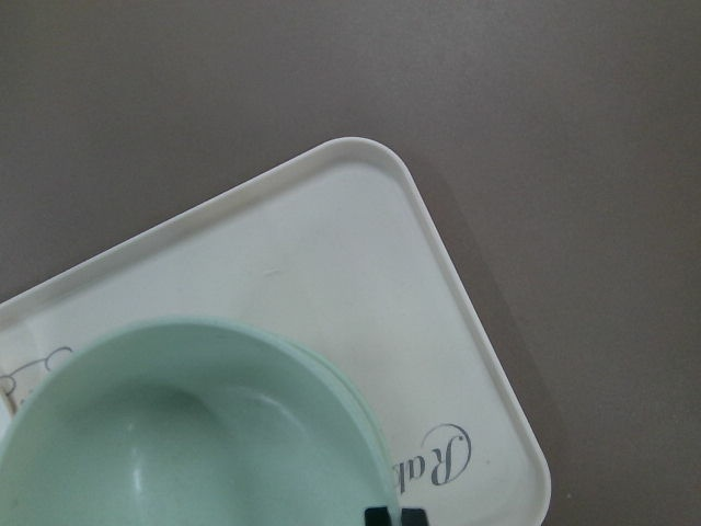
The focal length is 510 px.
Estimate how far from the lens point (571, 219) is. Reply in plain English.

About 257 mm.

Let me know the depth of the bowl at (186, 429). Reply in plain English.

Approximately 226 mm.

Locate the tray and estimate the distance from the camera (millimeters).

(360, 252), 270 mm

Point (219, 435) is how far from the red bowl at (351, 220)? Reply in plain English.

This image doesn't seem to have a red bowl in it.

